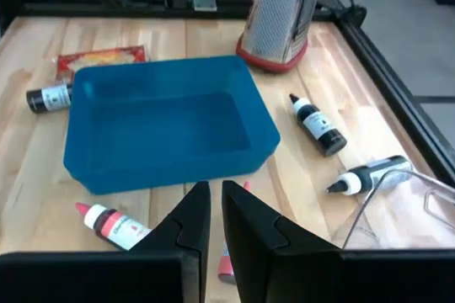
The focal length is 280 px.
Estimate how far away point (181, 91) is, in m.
0.459
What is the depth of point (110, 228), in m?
0.290
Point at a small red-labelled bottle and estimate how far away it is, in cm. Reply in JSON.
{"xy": [118, 230], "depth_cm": 28.8}
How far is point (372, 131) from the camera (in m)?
0.436
